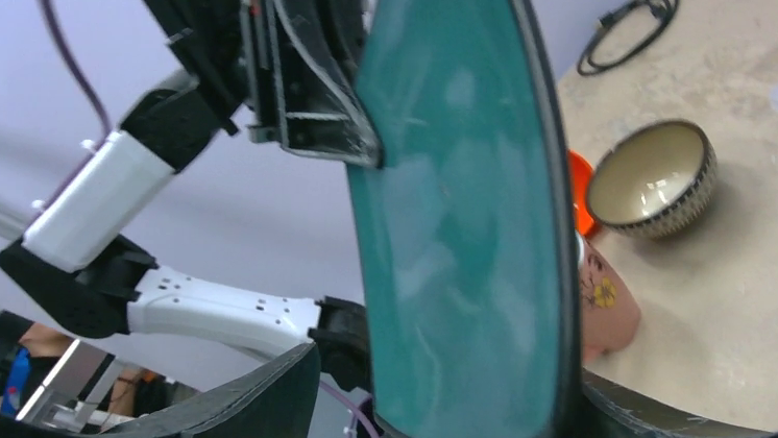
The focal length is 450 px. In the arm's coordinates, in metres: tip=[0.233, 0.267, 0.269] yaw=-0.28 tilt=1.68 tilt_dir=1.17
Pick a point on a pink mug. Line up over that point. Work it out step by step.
Pink mug: at (610, 310)
Spot straight below the gripper: (437, 357)
Gap right in the picture ~ 0.006 m
Gap up in the picture ~ 0.155 m
Picture right, in the arm's axes = (cos(yaw), sin(yaw)) = (cos(-0.28), sin(-0.28)) = (0.961, -0.276)
Picture up, in the arm's axes = (-sin(yaw), cos(yaw)) = (0.276, 0.961)
Move = gap right * picture right + gap up * picture up = 0.006 * (0.961, -0.276) + 0.155 * (0.276, 0.961) = (0.049, 0.147) m
Goal = tip + move = (0.233, 0.267) + (0.049, 0.147) = (0.282, 0.414) m
Distance to move = sqrt(0.049**2 + 0.147**2) = 0.155 m
Lined up to begin with (within 0.02 m)? 0.155 >= 0.02, so no
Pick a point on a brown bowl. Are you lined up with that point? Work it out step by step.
Brown bowl: at (651, 188)
Spot straight below the gripper: (437, 357)
Gap right in the picture ~ 0.088 m
Gap up in the picture ~ 0.279 m
Picture right, in the arm's axes = (cos(yaw), sin(yaw)) = (cos(-0.28), sin(-0.28)) = (0.961, -0.276)
Picture up, in the arm's axes = (-sin(yaw), cos(yaw)) = (0.276, 0.961)
Move = gap right * picture right + gap up * picture up = 0.088 * (0.961, -0.276) + 0.279 * (0.276, 0.961) = (0.162, 0.244) m
Goal = tip + move = (0.233, 0.267) + (0.162, 0.244) = (0.395, 0.511) m
Distance to move = sqrt(0.162**2 + 0.244**2) = 0.293 m
Lined up (within 0.02 m)? 0.293 >= 0.02, so no
